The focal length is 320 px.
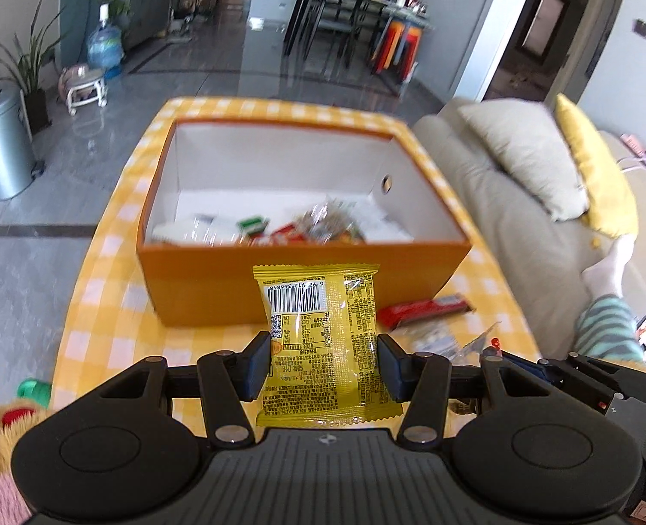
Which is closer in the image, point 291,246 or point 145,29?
point 291,246

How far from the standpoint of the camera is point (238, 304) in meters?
0.270

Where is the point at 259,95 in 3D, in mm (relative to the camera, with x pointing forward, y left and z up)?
(1692, 376, 991)

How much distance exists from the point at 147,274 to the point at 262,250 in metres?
0.091

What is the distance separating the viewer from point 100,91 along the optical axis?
1.259m

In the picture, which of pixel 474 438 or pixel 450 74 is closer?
pixel 474 438

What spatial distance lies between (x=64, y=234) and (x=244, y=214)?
2.620 feet

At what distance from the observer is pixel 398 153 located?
0.403 metres

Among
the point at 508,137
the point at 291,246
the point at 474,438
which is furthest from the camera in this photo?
the point at 508,137

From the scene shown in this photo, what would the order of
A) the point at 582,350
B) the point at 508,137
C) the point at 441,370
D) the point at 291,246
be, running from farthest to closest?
the point at 508,137 → the point at 582,350 → the point at 291,246 → the point at 441,370

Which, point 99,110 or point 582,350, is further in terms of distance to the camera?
point 99,110

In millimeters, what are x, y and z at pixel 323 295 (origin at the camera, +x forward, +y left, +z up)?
(153, 0, -16)

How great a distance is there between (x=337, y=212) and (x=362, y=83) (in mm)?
2321

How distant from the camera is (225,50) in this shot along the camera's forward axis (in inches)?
90.42

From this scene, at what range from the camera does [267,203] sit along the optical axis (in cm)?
42.1

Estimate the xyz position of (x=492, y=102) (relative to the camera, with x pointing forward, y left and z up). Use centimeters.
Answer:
(72.2, -47.2, 44.7)

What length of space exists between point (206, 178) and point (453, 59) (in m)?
2.437

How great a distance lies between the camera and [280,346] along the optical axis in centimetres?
14.3

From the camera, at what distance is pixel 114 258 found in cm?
30.7

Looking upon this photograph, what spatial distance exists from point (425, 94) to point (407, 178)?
2511 mm

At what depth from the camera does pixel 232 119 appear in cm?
34.2

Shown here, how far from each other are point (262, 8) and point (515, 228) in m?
4.622

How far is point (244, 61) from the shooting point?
2.141 m
